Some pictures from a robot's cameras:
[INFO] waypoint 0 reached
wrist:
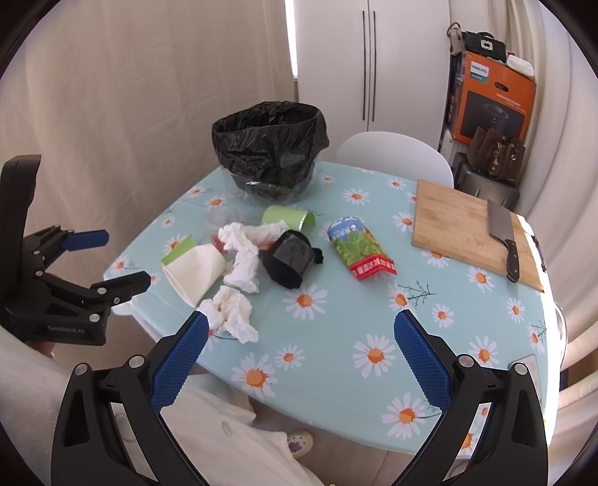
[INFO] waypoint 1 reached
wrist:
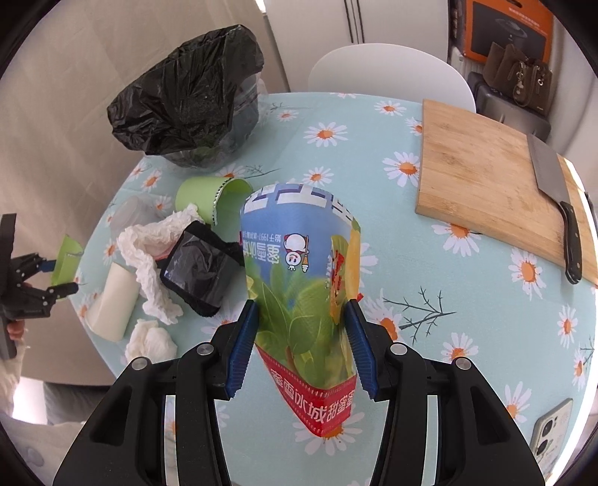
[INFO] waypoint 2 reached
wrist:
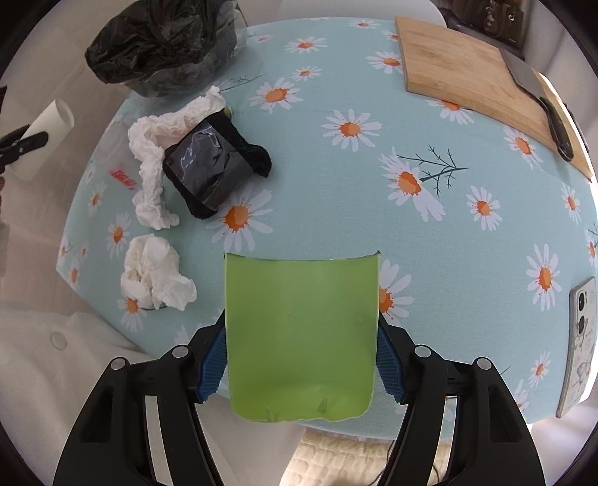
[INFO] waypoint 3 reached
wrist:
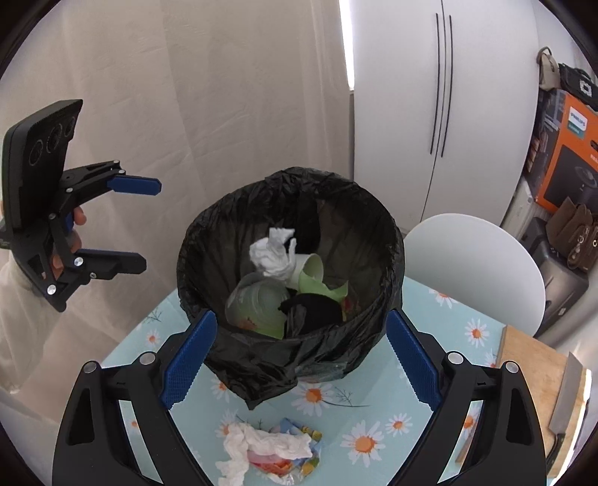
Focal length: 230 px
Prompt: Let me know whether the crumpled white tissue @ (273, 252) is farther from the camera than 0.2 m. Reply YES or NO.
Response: YES

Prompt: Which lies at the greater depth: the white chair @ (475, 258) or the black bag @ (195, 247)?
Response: the white chair

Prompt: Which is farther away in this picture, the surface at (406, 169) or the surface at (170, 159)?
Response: the surface at (406, 169)

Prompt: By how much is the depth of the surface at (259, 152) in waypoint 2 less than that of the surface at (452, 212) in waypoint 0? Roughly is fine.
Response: 0.26 m

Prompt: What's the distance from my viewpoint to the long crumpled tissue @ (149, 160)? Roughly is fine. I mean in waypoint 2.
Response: approx. 0.17 m

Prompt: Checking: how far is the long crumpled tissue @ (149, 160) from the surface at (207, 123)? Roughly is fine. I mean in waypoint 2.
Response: approx. 0.07 m

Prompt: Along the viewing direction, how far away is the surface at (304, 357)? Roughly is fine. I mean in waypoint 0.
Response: approx. 0.28 m

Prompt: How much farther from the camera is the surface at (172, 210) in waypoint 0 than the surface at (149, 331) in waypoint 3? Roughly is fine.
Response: 0.18 m

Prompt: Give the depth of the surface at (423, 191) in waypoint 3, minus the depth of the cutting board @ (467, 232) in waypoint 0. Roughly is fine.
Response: 0.80 m

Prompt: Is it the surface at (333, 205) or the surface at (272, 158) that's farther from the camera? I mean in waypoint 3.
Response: the surface at (272, 158)

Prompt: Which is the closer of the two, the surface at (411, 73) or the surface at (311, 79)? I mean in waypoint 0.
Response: the surface at (411, 73)

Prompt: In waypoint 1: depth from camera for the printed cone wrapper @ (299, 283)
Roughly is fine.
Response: approx. 0.10 m

